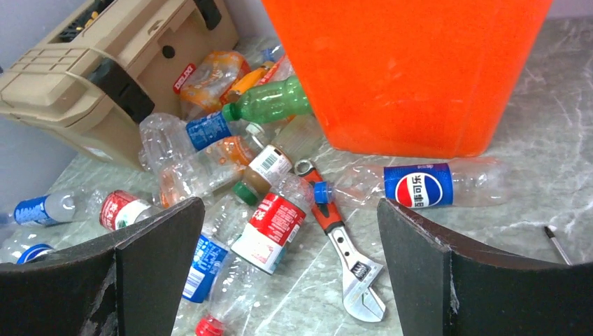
Vertical direction of the blue-labelled cola bottle at (x=419, y=185) from the red-handled wrench at (x=346, y=245) in the frame: up
to get centred horizontally in the frame, the blue-labelled cola bottle at (x=419, y=185) needs to go left.
As viewed by the camera, the gripper fingers sit, relative to the red-handled wrench at (x=346, y=245), on the left.
